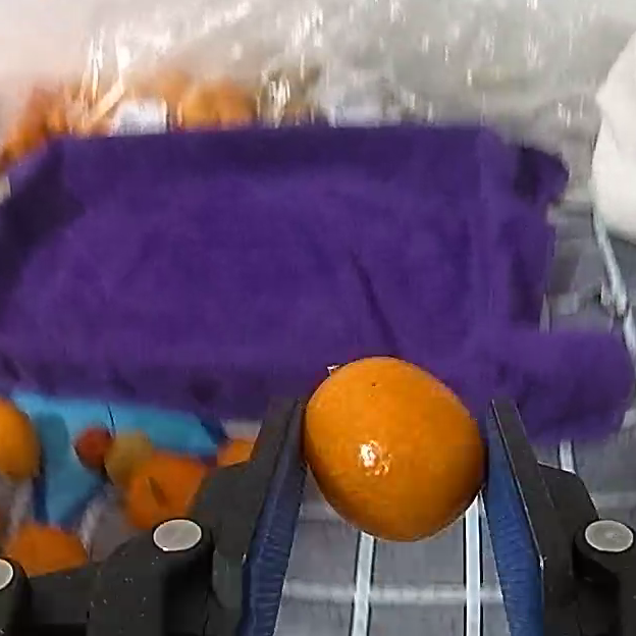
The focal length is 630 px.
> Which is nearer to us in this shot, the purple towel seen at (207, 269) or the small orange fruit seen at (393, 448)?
The small orange fruit.
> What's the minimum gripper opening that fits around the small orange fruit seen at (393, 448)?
Around 3.4cm, I'd say.
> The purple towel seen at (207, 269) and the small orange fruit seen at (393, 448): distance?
Roughly 28.6cm.
